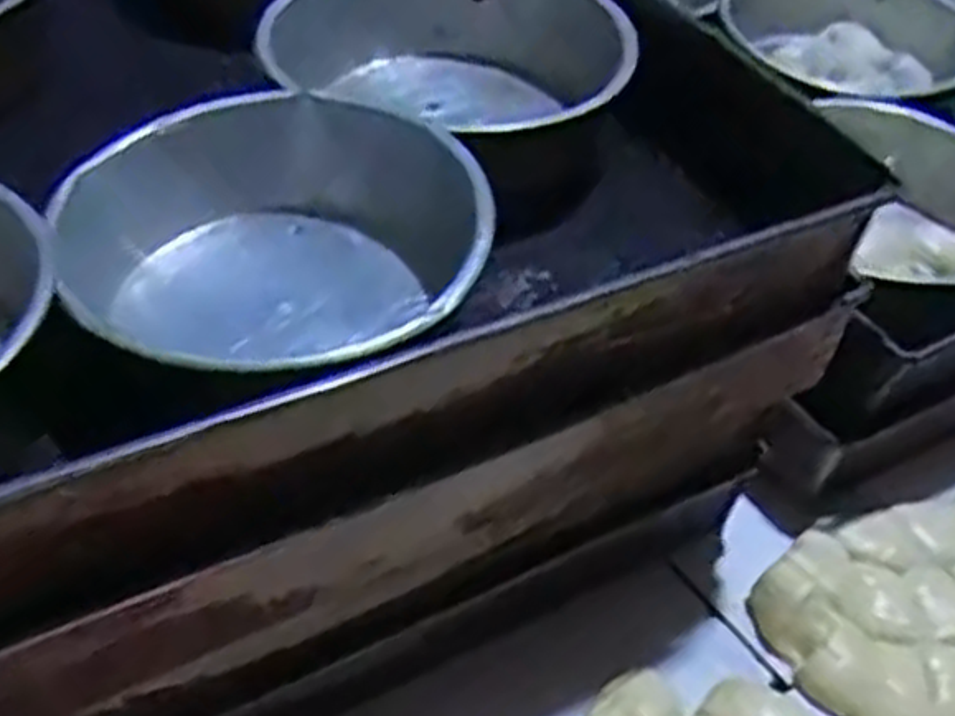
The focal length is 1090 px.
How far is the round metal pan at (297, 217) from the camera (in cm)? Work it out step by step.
Endpoints: (52, 266), (496, 209)
True size ≈ 16.5 cm
Size in pixels = √((496 − 52)² + (266 − 209)²) = 448 px
Depth = focal length × true size / size in pixels = 1090 × 16.5 / 448 = 40.1 cm
